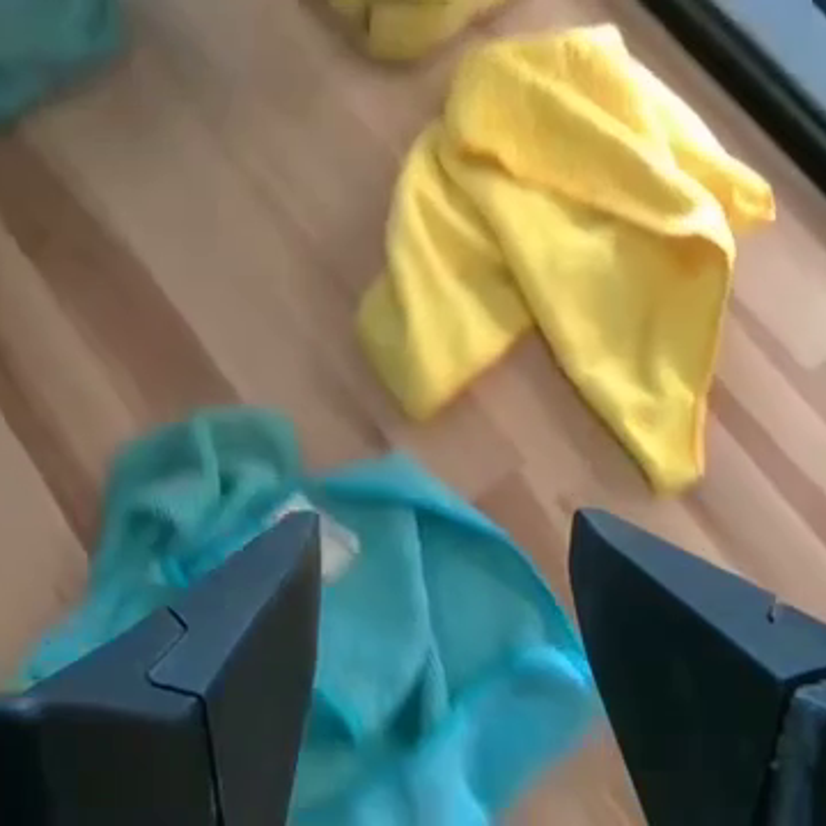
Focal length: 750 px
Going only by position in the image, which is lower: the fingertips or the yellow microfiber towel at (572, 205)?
The fingertips are lower in the image.
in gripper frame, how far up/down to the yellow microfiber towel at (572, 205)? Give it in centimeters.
It's 2.4 cm up in the gripper's frame.
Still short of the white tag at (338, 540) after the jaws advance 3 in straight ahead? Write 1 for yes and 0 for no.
1
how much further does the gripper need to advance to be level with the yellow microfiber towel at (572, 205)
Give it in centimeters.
The yellow microfiber towel at (572, 205): 27.4 cm.
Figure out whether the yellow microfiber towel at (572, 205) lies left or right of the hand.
Right.
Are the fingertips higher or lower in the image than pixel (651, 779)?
The fingertips are higher in the image.
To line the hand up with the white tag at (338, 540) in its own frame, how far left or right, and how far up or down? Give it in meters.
It's 0.031 m to the left and 0.095 m down.
